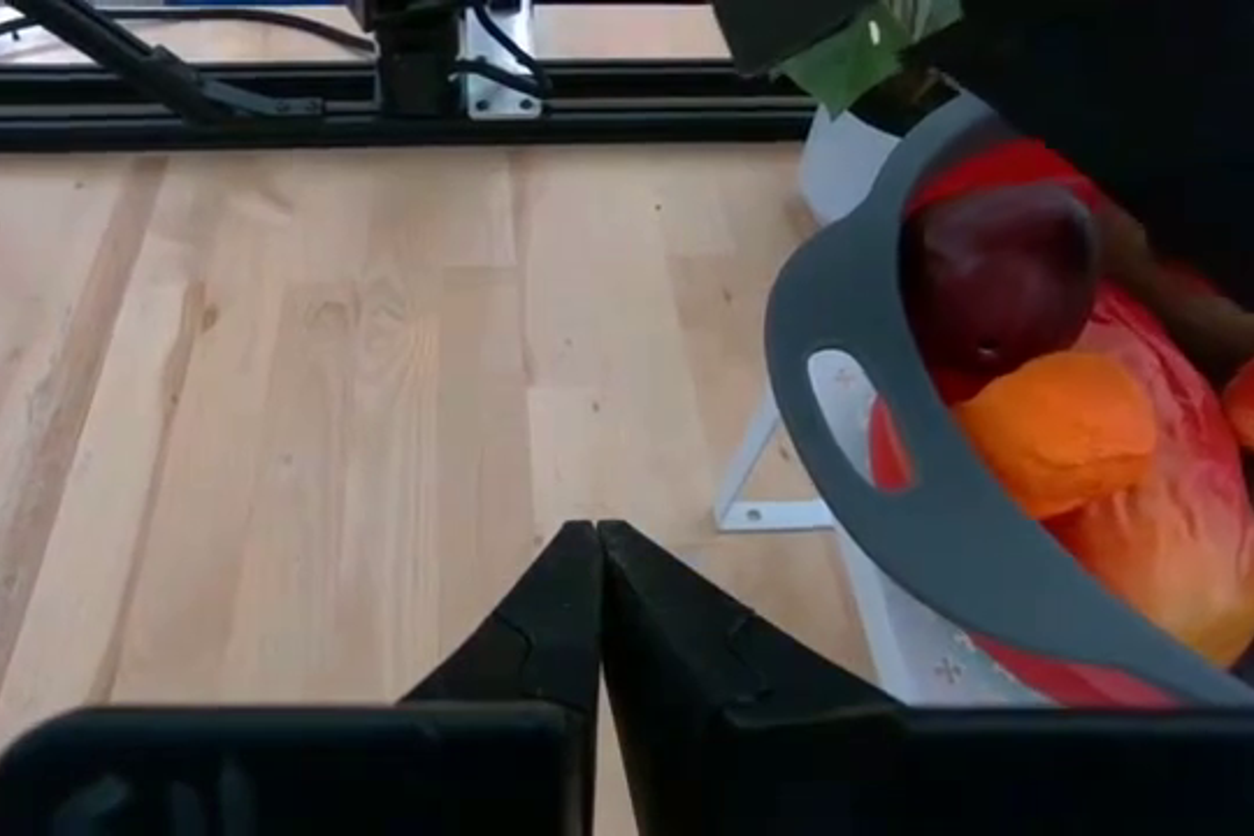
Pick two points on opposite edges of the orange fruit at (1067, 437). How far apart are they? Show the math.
True size ≈ 3.1 cm
Edge pixels: (1031, 364), (1099, 501)
Size in the image = sqrt((1099 - 1031)^2 + (501 - 364)^2) = 153 px
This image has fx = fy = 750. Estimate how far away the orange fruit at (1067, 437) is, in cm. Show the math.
Distance = focal length * true size / size in the image = 750 * 3.1 / 153 = 15.2 cm
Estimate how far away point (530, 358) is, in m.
0.426
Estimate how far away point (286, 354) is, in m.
0.424
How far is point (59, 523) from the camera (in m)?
0.362
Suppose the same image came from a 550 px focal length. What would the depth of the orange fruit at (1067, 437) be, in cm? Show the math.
Distance = focal length * true size / size in the image = 550 * 3.1 / 153 = 11.1 cm
